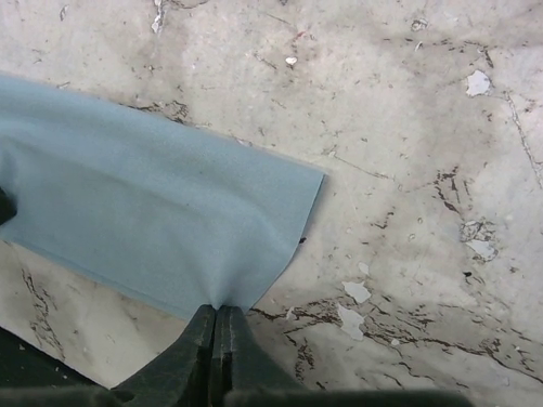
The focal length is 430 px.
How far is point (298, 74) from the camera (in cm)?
12.9
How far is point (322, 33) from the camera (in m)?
0.12
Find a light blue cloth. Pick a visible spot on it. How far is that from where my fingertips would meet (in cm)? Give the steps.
Where the fingertips would meet: at (218, 314), depth ≈ 14.9 cm
Light blue cloth: at (182, 217), depth ≈ 14.9 cm
Forward = object depth − fingertip depth = 14.9 − 14.9 = 0.0 cm
Right of the fingertips ≈ -1.3 cm
Down from the fingertips ≈ -3.4 cm
Distance = √(forward² + right² + down²) = √(0.0² + (-1.3)² + (-3.4)²) = 3.6 cm
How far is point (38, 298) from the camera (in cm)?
18.0
